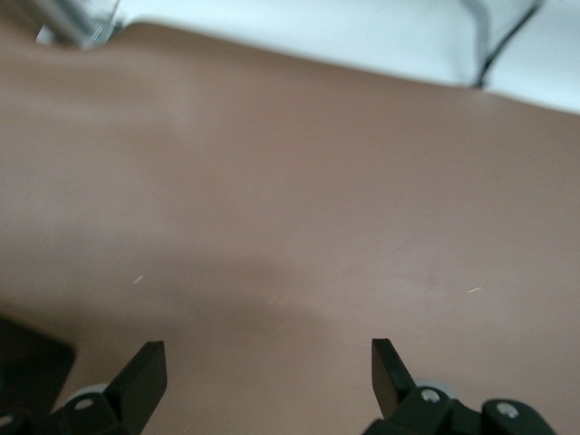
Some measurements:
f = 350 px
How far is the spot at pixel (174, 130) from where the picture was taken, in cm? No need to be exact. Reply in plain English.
Relative to the camera, the spot at pixel (174, 130) sits at a depth of 37 cm.
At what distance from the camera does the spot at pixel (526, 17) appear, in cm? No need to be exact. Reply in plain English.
Measured from the camera, the spot at pixel (526, 17) is 38 cm away.
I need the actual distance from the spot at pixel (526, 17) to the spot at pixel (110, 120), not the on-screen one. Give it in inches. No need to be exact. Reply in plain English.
The direct distance between the spot at pixel (526, 17) and the spot at pixel (110, 120) works out to 18 in.
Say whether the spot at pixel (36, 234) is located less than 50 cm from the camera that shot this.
yes
